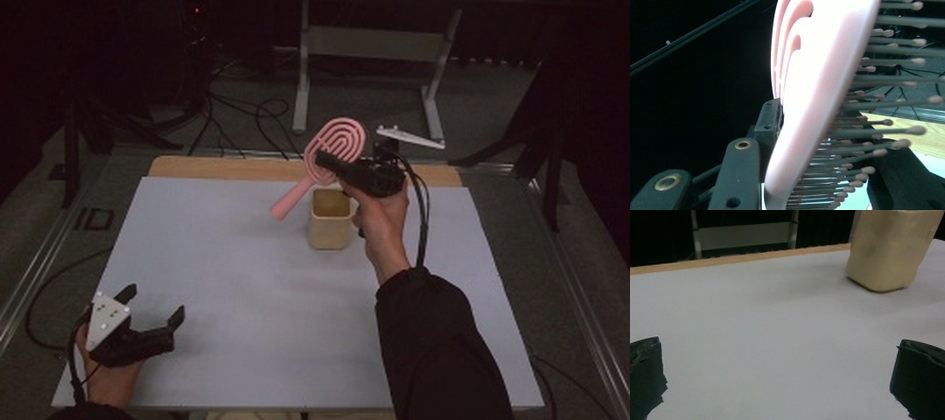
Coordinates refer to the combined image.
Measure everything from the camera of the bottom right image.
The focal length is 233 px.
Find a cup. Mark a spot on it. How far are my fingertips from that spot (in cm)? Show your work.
Where the fingertips would meet: pixel (776, 352), depth ≈ 11.2 cm
Cup: pixel (891, 246), depth ≈ 30.2 cm
Ahead = object depth − fingertip depth = 30.2 − 11.2 = 19.0 cm
Right of the fingertips ≈ 17.0 cm
Down from the fingertips ≈ -12.7 cm
Total distance = √(ahead² + right² + down²) = √(19.0² + 17.0² + (-12.7)²) = 28.5 cm
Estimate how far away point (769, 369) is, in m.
0.219
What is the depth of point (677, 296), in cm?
33.0
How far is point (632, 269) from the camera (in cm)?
45.6
